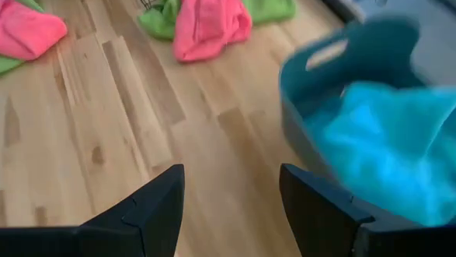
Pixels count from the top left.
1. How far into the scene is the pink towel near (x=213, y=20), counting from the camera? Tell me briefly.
Maybe 0.420 m.
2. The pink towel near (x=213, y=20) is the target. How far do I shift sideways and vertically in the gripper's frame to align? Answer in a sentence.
The sideways and vertical offset from the gripper's axis to the pink towel near (x=213, y=20) is 0.010 m left and 0.080 m up.
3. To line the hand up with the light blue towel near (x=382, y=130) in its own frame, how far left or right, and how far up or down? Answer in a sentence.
The gripper should go 0.180 m right and 0.042 m down.
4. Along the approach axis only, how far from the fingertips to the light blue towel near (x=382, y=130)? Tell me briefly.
About 0.167 m along the axis.
